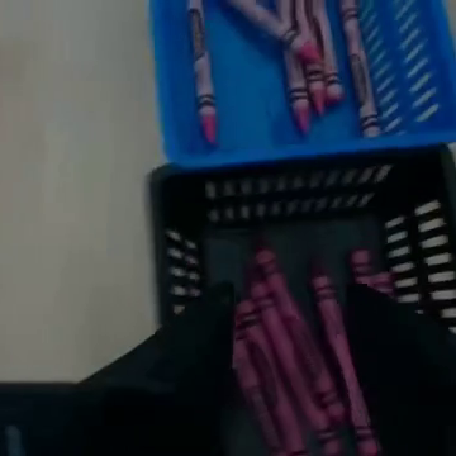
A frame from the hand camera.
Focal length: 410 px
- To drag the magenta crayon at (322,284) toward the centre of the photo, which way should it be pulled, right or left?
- left
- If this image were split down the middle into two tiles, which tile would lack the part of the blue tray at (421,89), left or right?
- left
